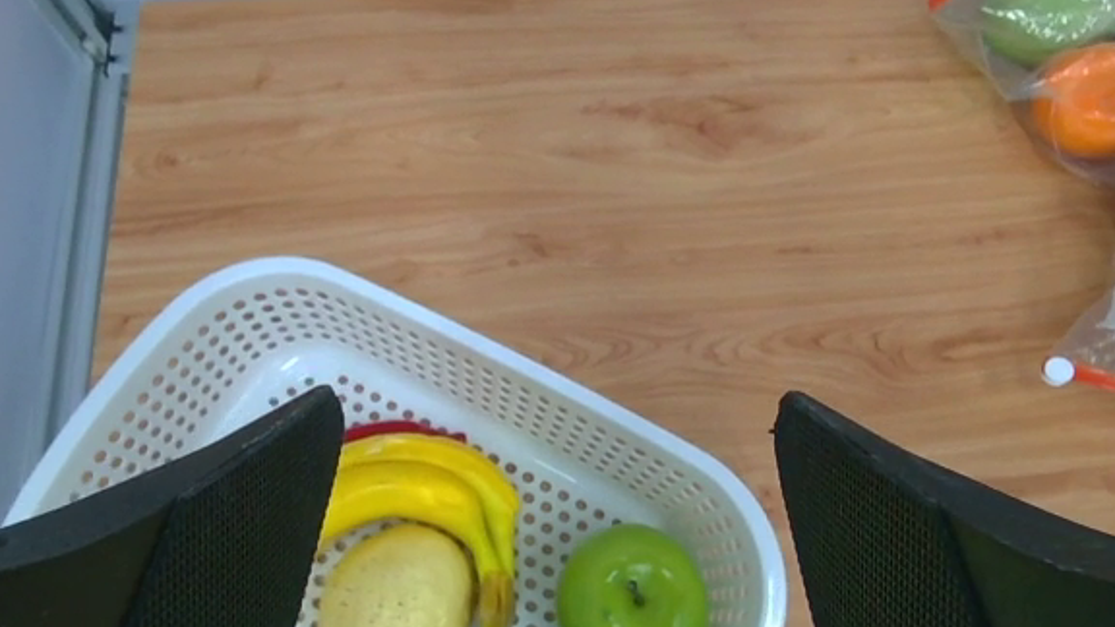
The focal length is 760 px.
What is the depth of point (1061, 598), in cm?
6.5
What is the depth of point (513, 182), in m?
0.54
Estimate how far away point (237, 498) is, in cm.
10.2
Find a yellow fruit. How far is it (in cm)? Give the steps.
Pixel: (397, 598)
Edges: (320, 613), (471, 613)
Size in pixels = 471 - 320 = 151 px
Actual size ≈ 7.4 cm
Depth = focal length * actual size / size in pixels = 760 * 7.4 / 151 = 37.2 cm
